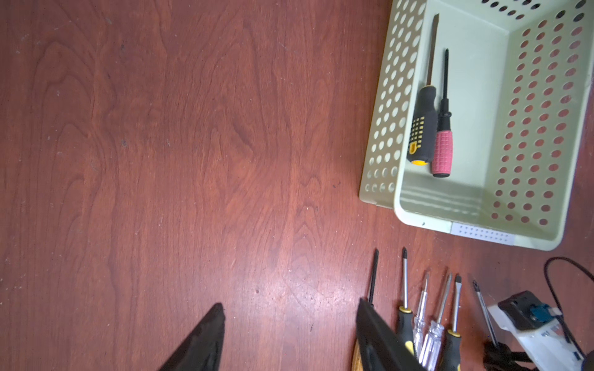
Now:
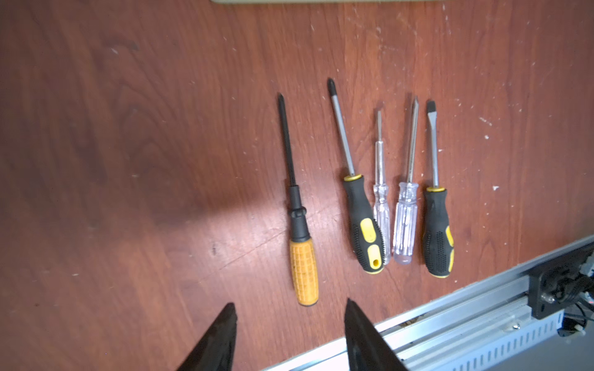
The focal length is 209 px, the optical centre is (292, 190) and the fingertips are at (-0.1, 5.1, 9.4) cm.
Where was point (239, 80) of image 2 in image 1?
[358, 236]
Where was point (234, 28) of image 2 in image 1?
[364, 211]
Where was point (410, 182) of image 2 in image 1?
[439, 323]
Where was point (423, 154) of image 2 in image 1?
[448, 305]
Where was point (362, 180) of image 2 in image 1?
[411, 313]
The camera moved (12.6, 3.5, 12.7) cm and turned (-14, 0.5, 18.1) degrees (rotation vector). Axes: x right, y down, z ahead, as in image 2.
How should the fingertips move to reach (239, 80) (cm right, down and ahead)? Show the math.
Same point in image 1: (358, 236)
Lens distortion: small
With the camera's turn undone = (358, 236) rotated by (14, -0.5, -18.1) degrees = (358, 163)
Parallax in x = 358 - 239 = 119 px
Pixels from centre = 358 - 292 = 66 px
Depth = (focal length * move right - pixels from centre * move ahead) / parallax = (209 * 12.6 - 66 * 12.7) / 119 = (2633.4 - 838.2) / 119 = 1795.2 / 119 = 15.1 cm
Right of the camera: about -3.8 cm
Down from the camera: about -7.4 cm
Offset = (right, down, depth) - fingertips = (-3.8, -7.4, 15.1) - (-0.1, 5.1, 9.4) = (-3.7, -12.5, 5.7) cm
If I closed now, would that point be between the fingertips? no
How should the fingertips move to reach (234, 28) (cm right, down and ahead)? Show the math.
Same point in image 1: (364, 211)
Lens distortion: small
With the camera's turn undone = (364, 211) rotated by (14, -0.5, -18.1) degrees = (358, 137)
Parallax in x = 358 - 234 = 124 px
Pixels from centre = 358 - 292 = 66 px
Depth = (focal length * move right - pixels from centre * move ahead) / parallax = (209 * 12.6 - 66 * 12.7) / 124 = (2633.4 - 838.2) / 124 = 1795.2 / 124 = 14.5 cm
Right of the camera: about -4.0 cm
Down from the camera: about -10.6 cm
Offset = (right, down, depth) - fingertips = (-4.0, -10.6, 14.5) - (-0.1, 5.1, 9.4) = (-3.9, -15.7, 5.1) cm
If I closed now, would that point be between the fingertips? no
